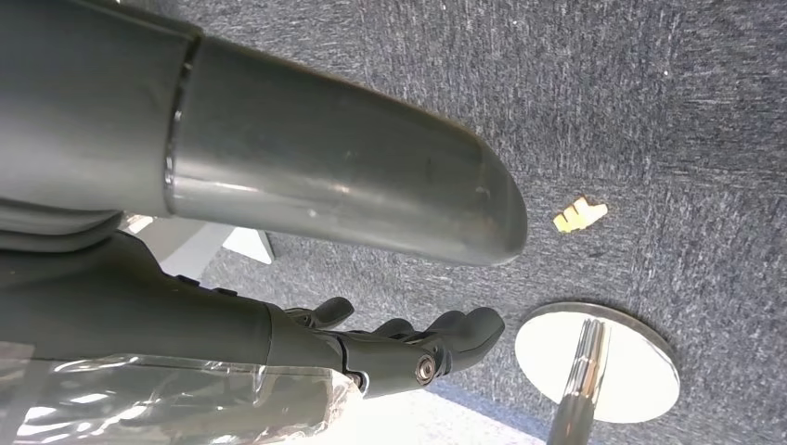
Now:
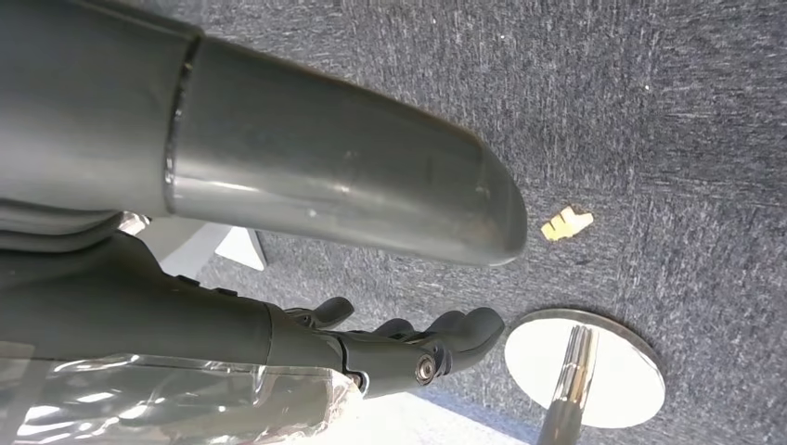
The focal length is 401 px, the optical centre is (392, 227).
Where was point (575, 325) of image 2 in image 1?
[587, 319]
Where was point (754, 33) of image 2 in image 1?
[782, 14]
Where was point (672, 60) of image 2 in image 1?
[693, 44]
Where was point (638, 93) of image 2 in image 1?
[656, 79]
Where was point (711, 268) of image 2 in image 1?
[730, 260]
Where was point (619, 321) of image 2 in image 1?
[633, 314]
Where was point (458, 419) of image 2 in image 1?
[466, 413]
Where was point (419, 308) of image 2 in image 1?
[428, 301]
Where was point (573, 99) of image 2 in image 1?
[588, 86]
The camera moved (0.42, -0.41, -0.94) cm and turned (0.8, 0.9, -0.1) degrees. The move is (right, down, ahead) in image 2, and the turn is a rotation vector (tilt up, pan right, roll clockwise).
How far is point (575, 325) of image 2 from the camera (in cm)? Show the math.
In image 1: (587, 319)
Lens distortion: small
Without the rotation = (587, 319) rotated by (-0.8, -0.9, 0.1) degrees = (580, 325)
Disparity in x = 580 − 575 = 5 px, too small to triangulate
Depth by eye ≈ 70.6 cm
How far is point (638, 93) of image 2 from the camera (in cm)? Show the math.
In image 1: (656, 79)
Lens distortion: small
Without the rotation = (656, 79) rotated by (-0.8, -0.9, 0.1) degrees = (646, 87)
Disparity in x = 646 − 638 = 8 px, too small to triangulate
Depth by eye ≈ 49.1 cm
